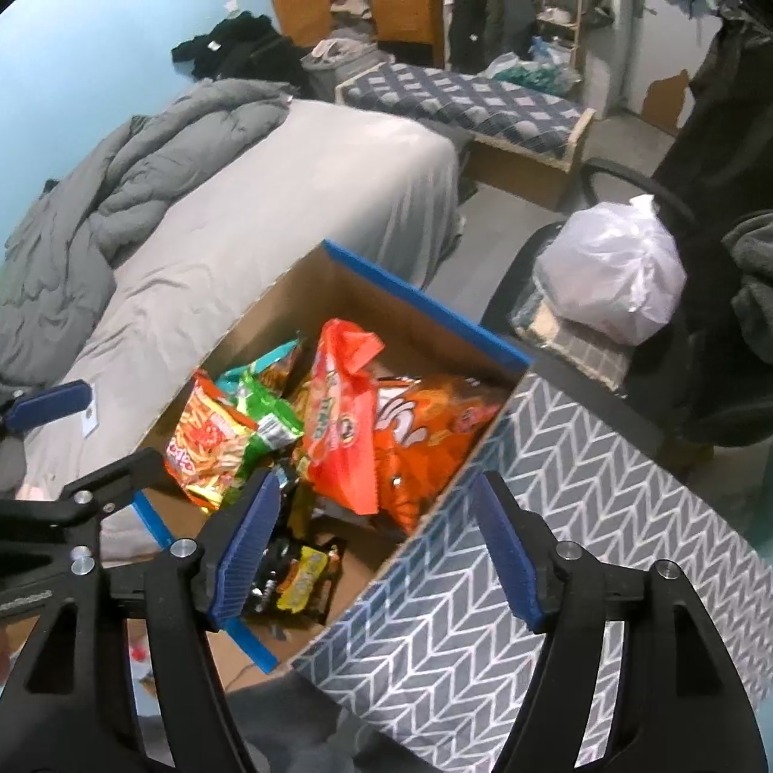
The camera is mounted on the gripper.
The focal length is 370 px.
**Suppose the image is cut down the middle and the two halves trade places. Would the orange noodle-snack bag located at (211,436) then sit in the right-hand half?**
Yes.

**Viewed in portrait after an anticlockwise quarter-turn, does the orange noodle-snack bag located at (211,436) lie toward the bottom or top?**
Bottom.

